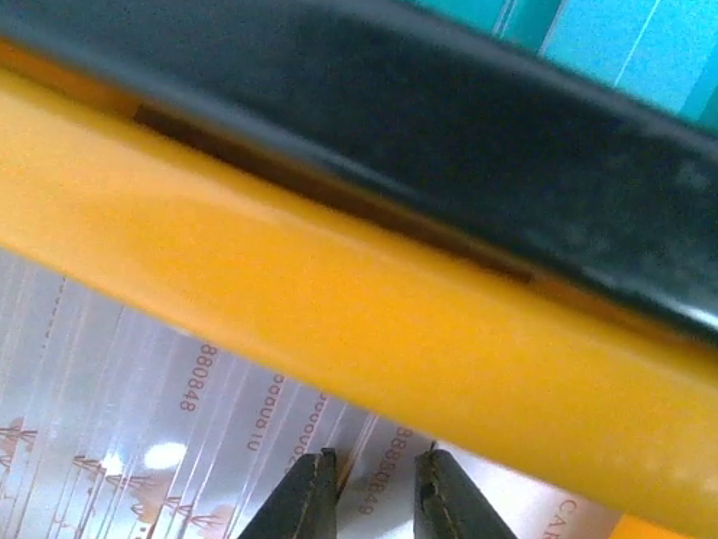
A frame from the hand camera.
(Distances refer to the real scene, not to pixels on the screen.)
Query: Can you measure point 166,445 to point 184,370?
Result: 0.015 m
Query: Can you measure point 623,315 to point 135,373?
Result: 0.086 m
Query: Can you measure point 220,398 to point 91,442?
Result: 0.026 m
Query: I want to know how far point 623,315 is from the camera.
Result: 0.033 m
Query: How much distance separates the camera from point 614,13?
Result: 0.086 m
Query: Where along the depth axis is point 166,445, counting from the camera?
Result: 0.100 m
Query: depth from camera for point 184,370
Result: 0.097 m
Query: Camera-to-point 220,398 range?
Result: 0.097 m
